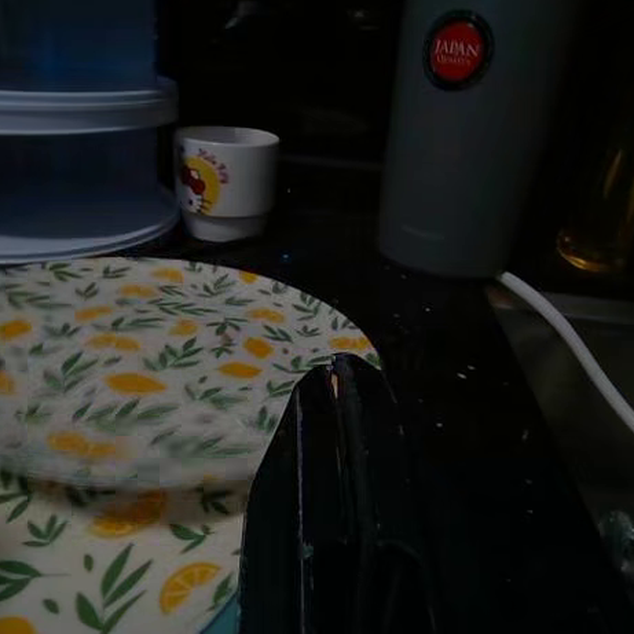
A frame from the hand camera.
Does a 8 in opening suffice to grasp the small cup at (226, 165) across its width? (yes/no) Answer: Yes.
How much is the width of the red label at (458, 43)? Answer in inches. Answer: 1.3 in.
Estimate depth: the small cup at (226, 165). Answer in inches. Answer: 16.7 in.
